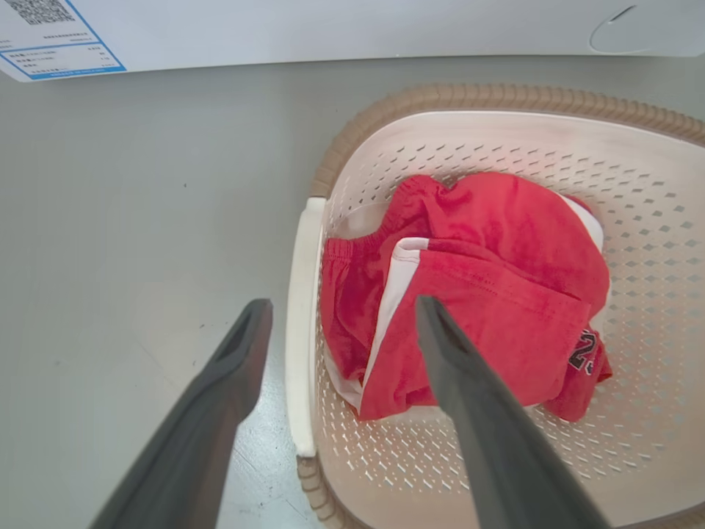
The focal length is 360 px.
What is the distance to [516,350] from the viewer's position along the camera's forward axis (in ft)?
0.76

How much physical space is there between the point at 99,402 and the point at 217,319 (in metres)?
0.12

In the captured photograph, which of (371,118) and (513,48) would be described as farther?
(513,48)

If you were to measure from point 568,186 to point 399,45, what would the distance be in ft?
0.52

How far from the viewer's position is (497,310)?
0.742ft

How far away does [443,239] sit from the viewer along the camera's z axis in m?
0.24

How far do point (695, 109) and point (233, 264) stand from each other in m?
0.52

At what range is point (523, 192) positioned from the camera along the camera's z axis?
0.25 metres

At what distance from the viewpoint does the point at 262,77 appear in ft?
1.04

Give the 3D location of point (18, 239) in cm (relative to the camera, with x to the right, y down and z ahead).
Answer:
(-28.2, -2.1, 29.3)

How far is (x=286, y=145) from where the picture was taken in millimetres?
322

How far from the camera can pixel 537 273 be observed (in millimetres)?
247

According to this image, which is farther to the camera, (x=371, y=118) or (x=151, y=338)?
(x=151, y=338)

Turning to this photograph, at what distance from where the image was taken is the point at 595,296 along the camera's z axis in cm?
25.0

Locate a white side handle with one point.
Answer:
[302,257]

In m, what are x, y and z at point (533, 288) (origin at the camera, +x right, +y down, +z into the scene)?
(0.116, 0.015, 0.230)

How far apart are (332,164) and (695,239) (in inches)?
9.64
